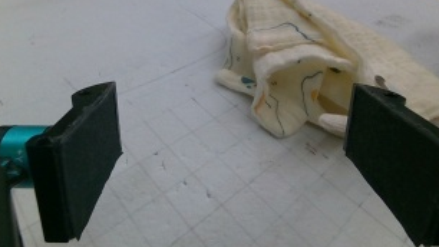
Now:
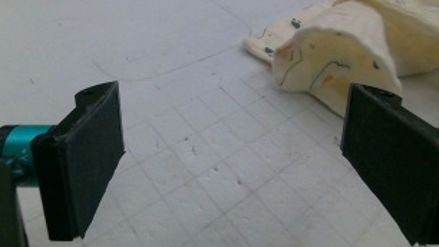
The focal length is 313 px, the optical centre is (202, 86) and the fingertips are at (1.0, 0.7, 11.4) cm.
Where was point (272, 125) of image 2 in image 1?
[244, 134]
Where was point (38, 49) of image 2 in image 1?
[9, 69]
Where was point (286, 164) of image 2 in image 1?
[256, 174]
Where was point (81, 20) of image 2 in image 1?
[54, 37]
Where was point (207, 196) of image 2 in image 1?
[175, 211]
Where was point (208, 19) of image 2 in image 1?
[184, 29]
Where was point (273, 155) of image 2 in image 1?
[243, 165]
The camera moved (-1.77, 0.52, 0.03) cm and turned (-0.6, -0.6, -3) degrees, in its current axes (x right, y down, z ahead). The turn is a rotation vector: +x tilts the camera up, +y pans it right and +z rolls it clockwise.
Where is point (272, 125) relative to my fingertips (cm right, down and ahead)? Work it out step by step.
In image 1: (244, 134)
Lens distortion: small
Corrected for the turn = (244, 134) rotated by (0.6, 0.6, 3) degrees = (245, 133)
Shift in x = 245 − 272 = -27 px
Pixels from centre = 245 − 202 = 43 px
Depth = (focal length × move right − pixels from centre × move ahead) / shift = (313 × (-1.77) − 43 × 0.03) / (-27) = (-554.01 − 1.29) / (-27) = -555.3 / (-27) = 20.6 cm
Right of the camera = (x − centre x) × depth / focal length = (272 − 202) × 20.6 / 313 = 4.6 cm
Down from the camera = (y − centre y) × depth / focal length = (125 − 86) × 20.6 / 313 = 2.6 cm
Offset = (right, down, depth) − fingertips = (4.6, 2.6, 20.6) − (1.0, 0.7, 11.4) = (3.6, 1.9, 9.2) cm
Between the fingers? no
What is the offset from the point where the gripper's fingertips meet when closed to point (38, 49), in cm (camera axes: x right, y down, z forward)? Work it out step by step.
In image 1: (9, 69)
Lens distortion: small
Corrected for the turn = (9, 69) rotated by (0.6, 0.6, 3) degrees = (15, 56)
Shift in x = 15 − 38 = -23 px
Pixels from centre = 15 − 202 = -187 px
Depth = (focal length × move right − pixels from centre × move ahead) / shift = (313 × (-1.77) − (-187) × 0.03) / (-23) = (-554.01 − (-5.61)) / (-23) = -548.4 / (-23) = 23.8 cm
Right of the camera = (x − centre x) × depth / focal length = (38 − 202) × 23.8 / 313 = -12.5 cm
Down from the camera = (y − centre y) × depth / focal length = (49 − 86) × 23.8 / 313 = -2.8 cm
Offset = (right, down, depth) − fingertips = (-12.5, -2.8, 23.8) − (1.0, 0.7, 11.4) = (-13.5, -3.5, 12.4) cm
Between the fingers? no
